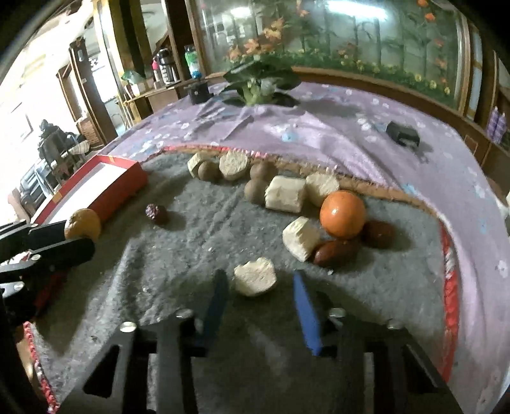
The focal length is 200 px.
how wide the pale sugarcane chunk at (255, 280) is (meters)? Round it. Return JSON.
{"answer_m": 0.03}
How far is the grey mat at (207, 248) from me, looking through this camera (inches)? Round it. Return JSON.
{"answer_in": 6}
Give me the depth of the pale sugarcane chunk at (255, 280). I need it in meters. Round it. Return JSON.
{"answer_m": 0.11}
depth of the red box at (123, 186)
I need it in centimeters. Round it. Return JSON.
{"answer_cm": 19}
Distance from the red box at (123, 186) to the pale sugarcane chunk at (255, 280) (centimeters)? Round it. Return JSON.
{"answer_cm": 19}
